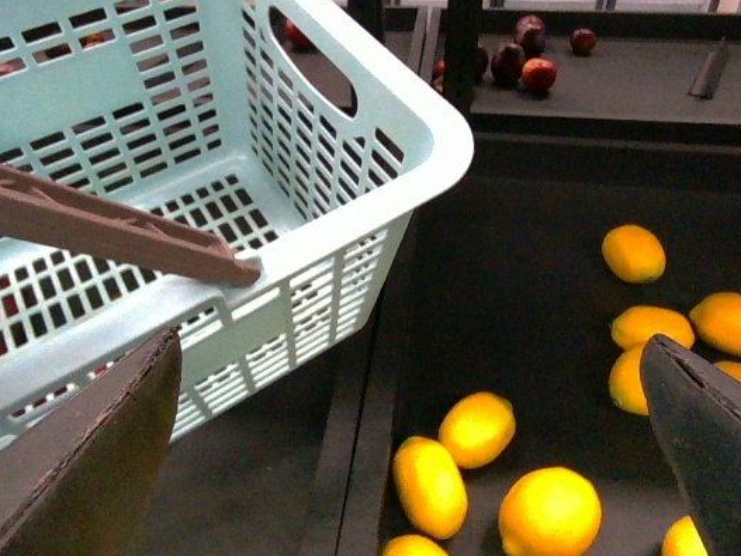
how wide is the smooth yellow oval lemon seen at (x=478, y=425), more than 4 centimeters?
yep
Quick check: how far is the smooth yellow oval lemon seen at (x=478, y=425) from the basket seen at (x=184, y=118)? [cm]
approx. 36.3 centimeters
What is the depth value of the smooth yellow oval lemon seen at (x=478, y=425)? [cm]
approx. 49.8 centimeters
